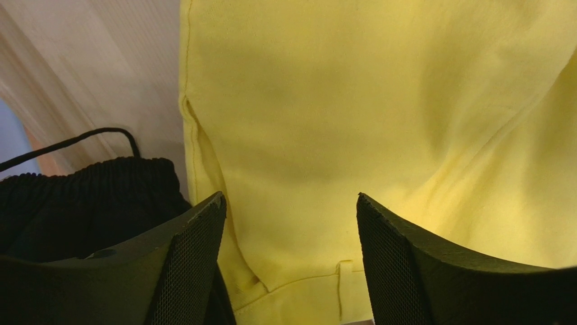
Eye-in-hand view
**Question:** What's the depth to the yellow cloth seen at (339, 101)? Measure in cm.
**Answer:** about 20.0 centimeters

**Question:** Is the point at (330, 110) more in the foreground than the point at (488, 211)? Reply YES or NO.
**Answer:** YES

